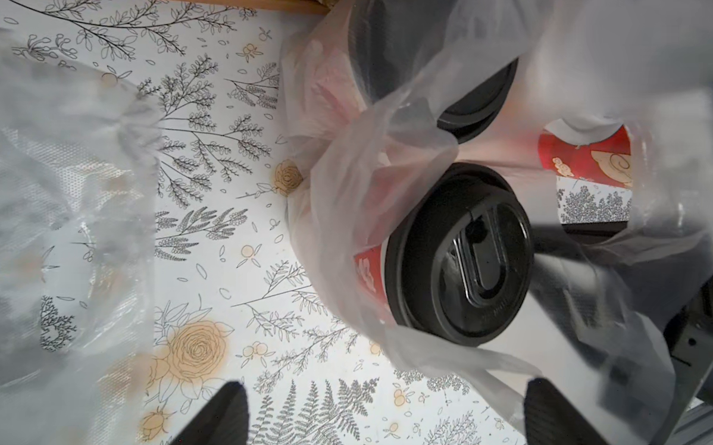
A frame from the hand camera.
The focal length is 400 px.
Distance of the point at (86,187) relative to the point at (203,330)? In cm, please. around 12.7 cm
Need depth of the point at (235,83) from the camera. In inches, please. around 11.9 in
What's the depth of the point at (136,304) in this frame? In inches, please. around 11.9 in
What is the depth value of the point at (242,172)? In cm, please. around 31.7 cm
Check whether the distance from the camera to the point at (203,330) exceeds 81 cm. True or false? false
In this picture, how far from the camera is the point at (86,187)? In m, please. around 0.280 m
